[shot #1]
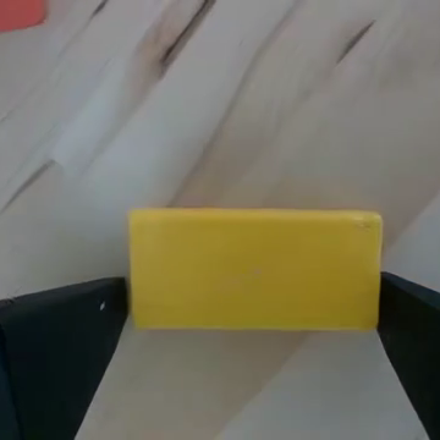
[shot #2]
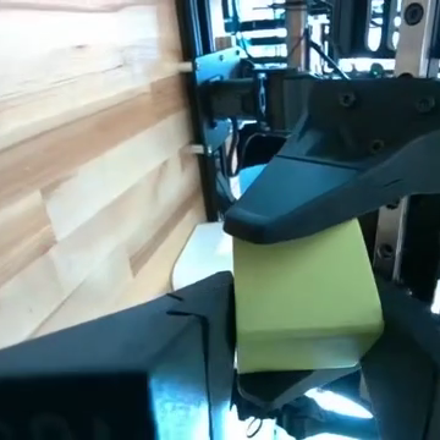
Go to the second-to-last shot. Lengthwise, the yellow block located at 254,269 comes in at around 5.3cm.
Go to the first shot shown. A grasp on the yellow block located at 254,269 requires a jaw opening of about 2.6cm.
